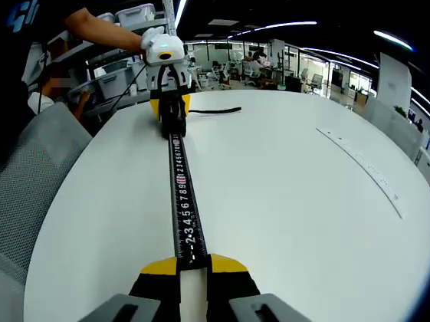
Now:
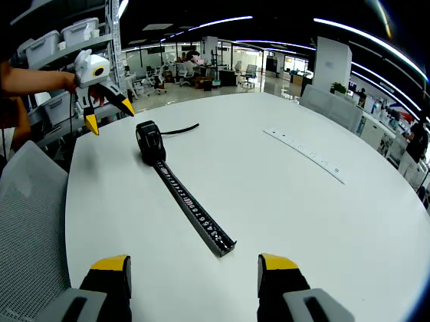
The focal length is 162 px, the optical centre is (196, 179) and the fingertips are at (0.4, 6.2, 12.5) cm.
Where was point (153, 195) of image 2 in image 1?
[157, 169]
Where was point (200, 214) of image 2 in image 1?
[186, 199]
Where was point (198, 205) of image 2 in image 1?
[191, 188]
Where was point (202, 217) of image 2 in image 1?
[187, 203]
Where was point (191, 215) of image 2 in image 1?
[174, 195]
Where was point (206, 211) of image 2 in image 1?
[197, 197]
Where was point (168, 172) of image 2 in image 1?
[179, 144]
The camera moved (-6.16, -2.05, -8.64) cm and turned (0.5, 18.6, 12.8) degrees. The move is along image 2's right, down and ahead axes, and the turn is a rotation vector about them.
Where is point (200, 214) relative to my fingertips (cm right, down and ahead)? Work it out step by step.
In image 1: (186, 199)
Lens distortion: small
Corrected for the turn = (186, 199) rotated by (-0.5, -18.6, -12.8) degrees = (136, 210)
Shift in x = 136 − 200 = -64 px
Pixels from centre = 136 − 196 = -60 px
Depth = (focal length × move right − pixels from centre × move ahead) / shift = (162 × (-6.16) − (-60) × (-8.64)) / (-64) = (-997.92 − 518.4) / (-64) = -1516.32 / (-64) = 23.7 cm
Right of the camera = (x − centre x) × depth / focal length = (200 − 196) × 23.7 / 162 = 0.6 cm
Down from the camera = (y − centre y) × depth / focal length = (214 − 179) × 23.7 / 162 = 5.1 cm
Offset = (right, down, depth) − fingertips = (0.6, 5.1, 23.7) − (0.4, 6.2, 12.5) = (0.2, -1.1, 11.2) cm
Between the fingers? no
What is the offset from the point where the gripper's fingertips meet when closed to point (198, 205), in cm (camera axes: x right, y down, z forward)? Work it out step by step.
In image 1: (191, 188)
Lens distortion: small
Corrected for the turn = (191, 188) rotated by (-0.5, -18.6, -12.8) degrees = (139, 197)
Shift in x = 139 − 198 = -59 px
Pixels from centre = 139 − 196 = -57 px
Depth = (focal length × move right − pixels from centre × move ahead) / shift = (162 × (-6.16) − (-57) × (-8.64)) / (-59) = (-997.92 − 492.48) / (-59) = -1490.4 / (-59) = 25.3 cm
Right of the camera = (x − centre x) × depth / focal length = (198 − 196) × 25.3 / 162 = 0.3 cm
Down from the camera = (y − centre y) × depth / focal length = (205 − 179) × 25.3 / 162 = 4.1 cm
Offset = (right, down, depth) − fingertips = (0.3, 4.1, 25.3) − (0.4, 6.2, 12.5) = (-0.1, -2.1, 12.8) cm
Between the fingers? no
